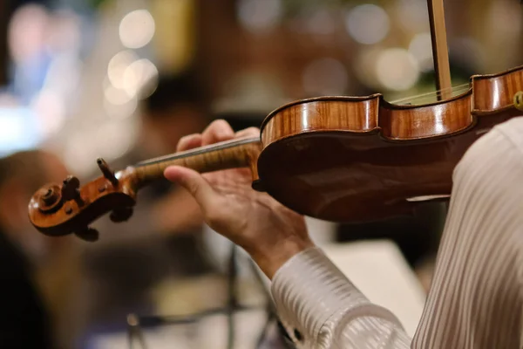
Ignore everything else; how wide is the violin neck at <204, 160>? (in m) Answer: 0.024
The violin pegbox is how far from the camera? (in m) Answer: 0.881
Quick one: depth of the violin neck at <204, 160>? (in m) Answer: 0.869
